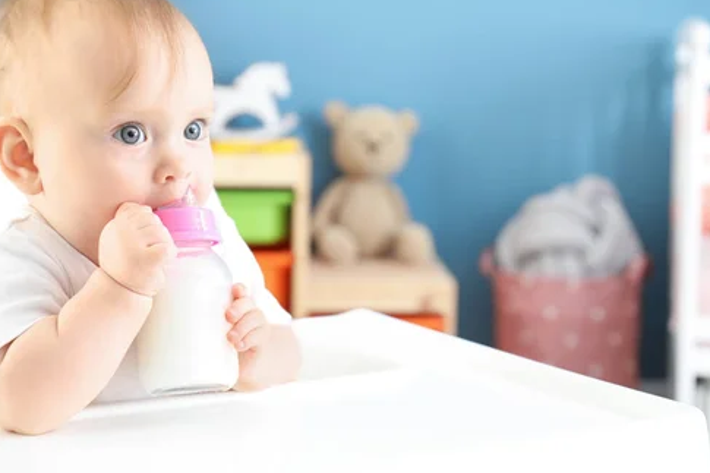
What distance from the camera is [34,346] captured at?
2.39 ft

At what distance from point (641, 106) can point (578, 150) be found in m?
0.17

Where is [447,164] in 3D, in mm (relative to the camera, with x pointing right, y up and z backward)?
(209, 163, -2978)

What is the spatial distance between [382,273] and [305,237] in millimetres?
184

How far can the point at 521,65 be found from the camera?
9.71 feet

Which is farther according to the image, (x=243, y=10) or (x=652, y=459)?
(x=243, y=10)

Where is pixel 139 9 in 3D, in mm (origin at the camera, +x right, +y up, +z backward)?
(-128, 135, -779)

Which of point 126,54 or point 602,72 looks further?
point 602,72

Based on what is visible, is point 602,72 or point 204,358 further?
point 602,72

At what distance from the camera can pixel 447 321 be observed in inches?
100

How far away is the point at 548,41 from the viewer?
296 centimetres

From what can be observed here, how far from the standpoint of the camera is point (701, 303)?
8.02ft

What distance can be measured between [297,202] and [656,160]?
921mm

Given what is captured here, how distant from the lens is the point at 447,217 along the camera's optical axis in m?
2.99

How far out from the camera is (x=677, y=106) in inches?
116

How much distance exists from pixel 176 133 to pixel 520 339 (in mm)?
2055

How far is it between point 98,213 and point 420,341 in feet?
0.89

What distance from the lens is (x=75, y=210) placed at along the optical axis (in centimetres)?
78

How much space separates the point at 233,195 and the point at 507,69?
0.78 meters

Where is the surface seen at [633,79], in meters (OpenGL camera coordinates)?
(0.63, 0.36, -2.98)

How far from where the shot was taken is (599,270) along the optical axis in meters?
2.77
